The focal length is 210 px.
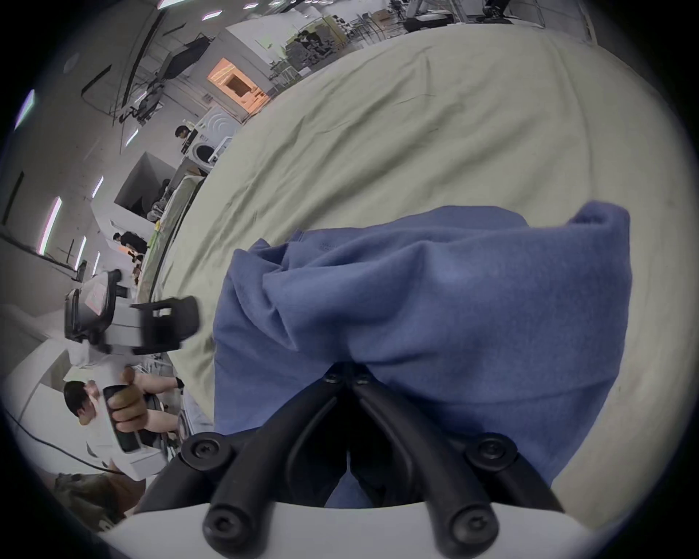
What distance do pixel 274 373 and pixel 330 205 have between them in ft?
0.440

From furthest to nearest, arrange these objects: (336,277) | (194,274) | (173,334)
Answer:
(194,274)
(173,334)
(336,277)

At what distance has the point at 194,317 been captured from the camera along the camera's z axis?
157 millimetres

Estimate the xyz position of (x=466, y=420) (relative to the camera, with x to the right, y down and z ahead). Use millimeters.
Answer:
(55, 66, 72)

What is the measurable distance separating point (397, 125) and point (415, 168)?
0.073 metres

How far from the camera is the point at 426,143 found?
0.133 meters

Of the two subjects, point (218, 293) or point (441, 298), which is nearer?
point (441, 298)

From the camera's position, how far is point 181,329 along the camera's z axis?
151 millimetres

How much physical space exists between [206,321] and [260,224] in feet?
0.471

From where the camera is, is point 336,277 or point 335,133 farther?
point 335,133

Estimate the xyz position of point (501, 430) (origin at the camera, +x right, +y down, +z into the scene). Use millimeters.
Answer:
(69, 68, 60)

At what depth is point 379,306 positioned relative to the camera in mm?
93

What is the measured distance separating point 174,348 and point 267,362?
0.124 meters

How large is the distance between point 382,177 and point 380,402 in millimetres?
146

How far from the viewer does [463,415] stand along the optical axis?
0.073m

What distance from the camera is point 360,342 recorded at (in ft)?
0.330

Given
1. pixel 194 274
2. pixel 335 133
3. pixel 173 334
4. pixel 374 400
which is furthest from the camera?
pixel 194 274

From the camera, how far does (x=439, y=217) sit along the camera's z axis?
0.357ft

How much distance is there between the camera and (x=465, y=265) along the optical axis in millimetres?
79

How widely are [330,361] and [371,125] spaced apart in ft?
0.723

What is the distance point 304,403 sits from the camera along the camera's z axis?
70mm

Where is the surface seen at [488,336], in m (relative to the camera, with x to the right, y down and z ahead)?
(0.057, 0.023, 0.071)

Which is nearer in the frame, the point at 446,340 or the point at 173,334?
the point at 446,340
